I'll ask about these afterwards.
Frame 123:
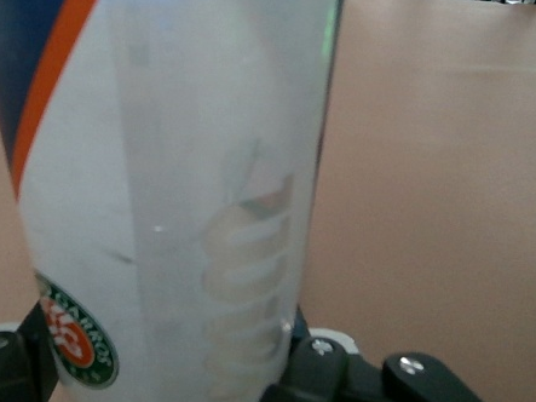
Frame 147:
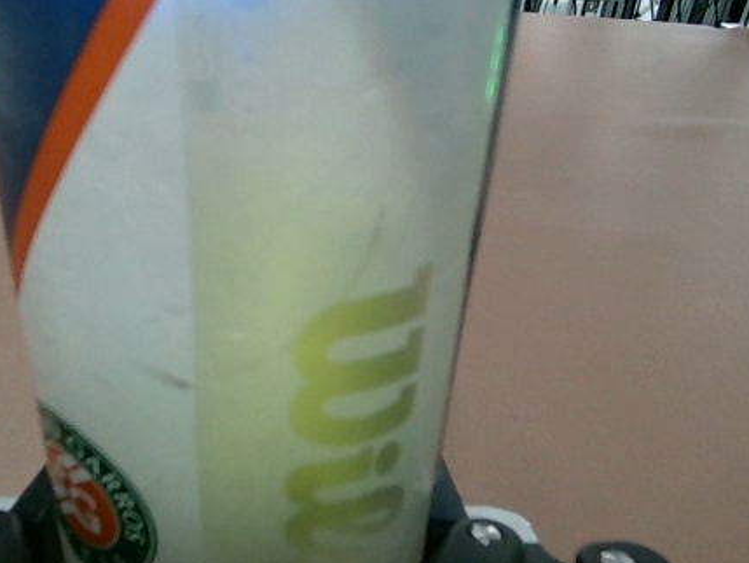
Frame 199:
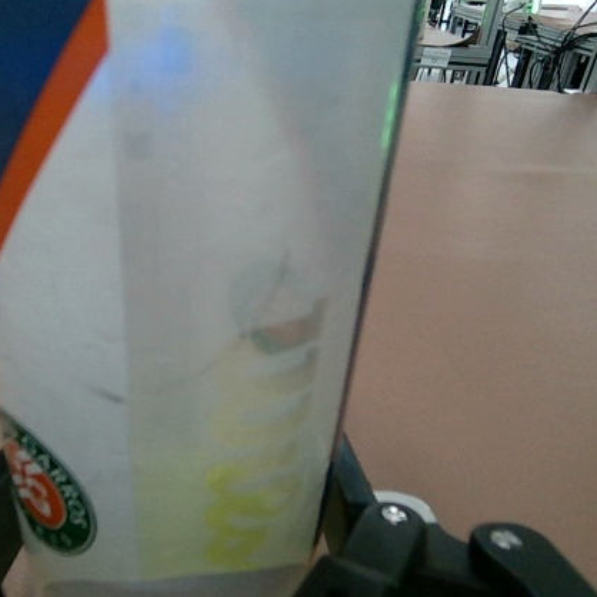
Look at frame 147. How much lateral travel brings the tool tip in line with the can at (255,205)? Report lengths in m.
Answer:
right: 0.006
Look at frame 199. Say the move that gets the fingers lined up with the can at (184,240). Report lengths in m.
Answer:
right: 0.006 / up: 0.073
